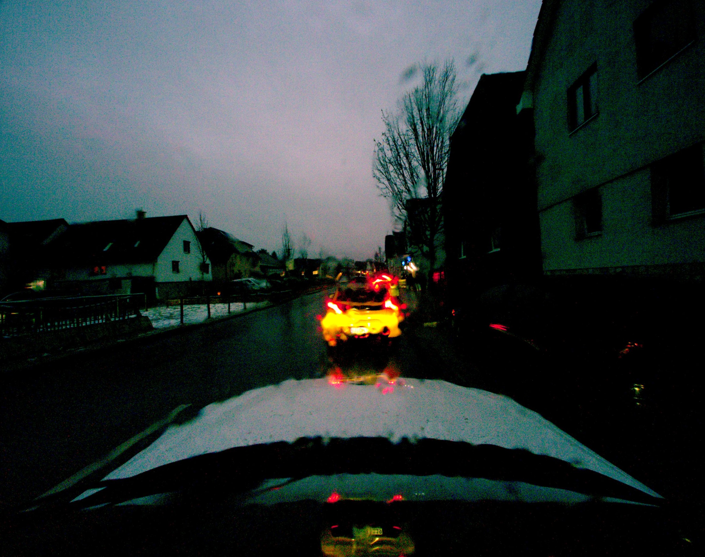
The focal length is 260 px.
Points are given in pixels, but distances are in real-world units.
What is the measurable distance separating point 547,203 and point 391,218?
492 cm

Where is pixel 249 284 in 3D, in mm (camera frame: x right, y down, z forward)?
(-7944, 572, 19383)

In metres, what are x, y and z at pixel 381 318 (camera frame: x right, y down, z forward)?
(0.53, 0.90, 5.82)

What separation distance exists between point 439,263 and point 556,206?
1550 centimetres

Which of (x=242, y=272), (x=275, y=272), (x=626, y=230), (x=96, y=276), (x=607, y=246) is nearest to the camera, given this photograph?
(x=626, y=230)

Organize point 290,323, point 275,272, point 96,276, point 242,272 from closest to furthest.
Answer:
point 290,323 → point 96,276 → point 242,272 → point 275,272

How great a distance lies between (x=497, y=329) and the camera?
3.60 m

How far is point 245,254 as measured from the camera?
50.2 m

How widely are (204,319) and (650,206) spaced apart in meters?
13.2

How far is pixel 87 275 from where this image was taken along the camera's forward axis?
27.4m

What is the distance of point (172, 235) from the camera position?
28742 millimetres

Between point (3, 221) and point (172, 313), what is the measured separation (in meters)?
14.1

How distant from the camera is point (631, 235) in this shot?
18.2ft

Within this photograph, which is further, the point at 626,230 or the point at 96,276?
the point at 96,276

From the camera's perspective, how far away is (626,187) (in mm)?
5623

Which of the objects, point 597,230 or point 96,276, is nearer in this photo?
point 597,230

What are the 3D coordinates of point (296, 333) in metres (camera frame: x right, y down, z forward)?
(-1.76, 1.61, 7.59)

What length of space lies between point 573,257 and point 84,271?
131 feet

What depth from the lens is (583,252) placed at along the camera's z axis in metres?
6.89

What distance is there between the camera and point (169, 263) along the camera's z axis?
28.1 metres

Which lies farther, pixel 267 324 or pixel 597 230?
pixel 267 324

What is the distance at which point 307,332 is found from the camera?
24.7 feet

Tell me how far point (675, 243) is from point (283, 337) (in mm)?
8291
